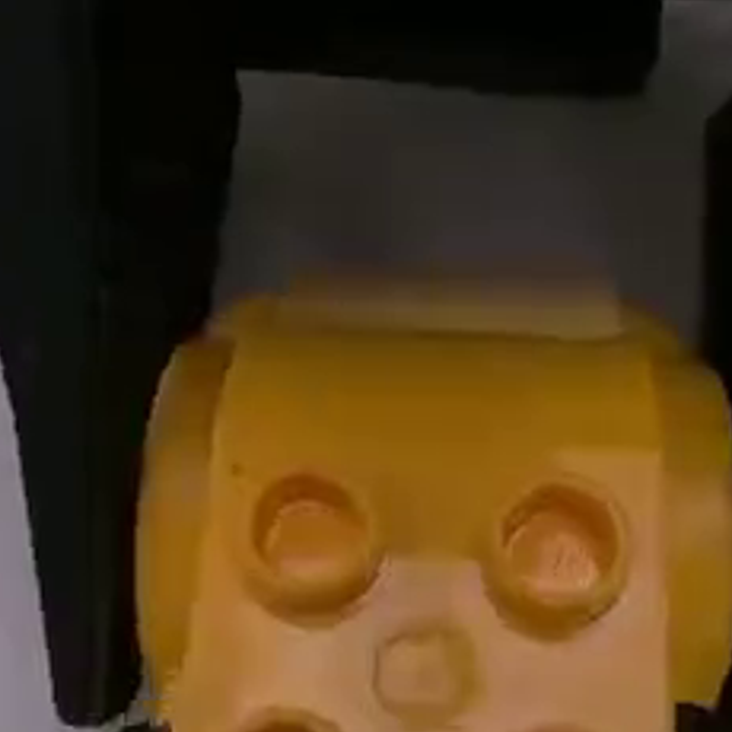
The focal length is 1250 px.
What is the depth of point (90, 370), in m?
0.10
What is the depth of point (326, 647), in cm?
8.5
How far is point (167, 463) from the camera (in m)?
0.10
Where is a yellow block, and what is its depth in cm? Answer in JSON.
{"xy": [437, 523], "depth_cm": 8.8}
